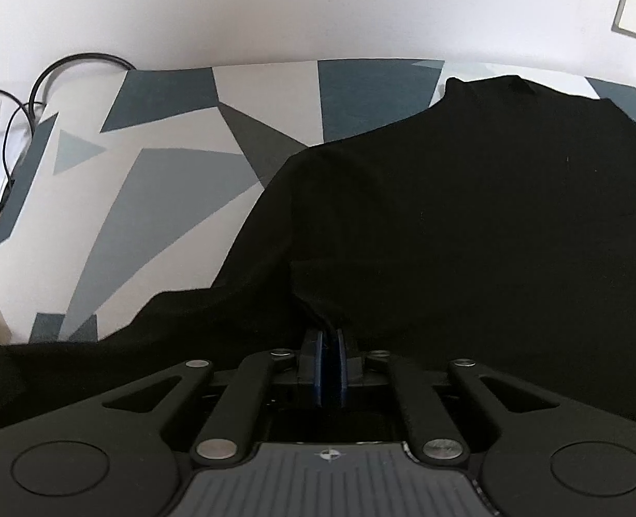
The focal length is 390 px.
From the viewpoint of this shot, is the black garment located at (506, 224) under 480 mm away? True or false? True.
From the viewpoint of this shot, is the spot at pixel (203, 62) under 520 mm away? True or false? True.
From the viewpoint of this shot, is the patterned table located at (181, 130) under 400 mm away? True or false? True.
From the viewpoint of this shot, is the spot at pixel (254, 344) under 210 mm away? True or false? True.
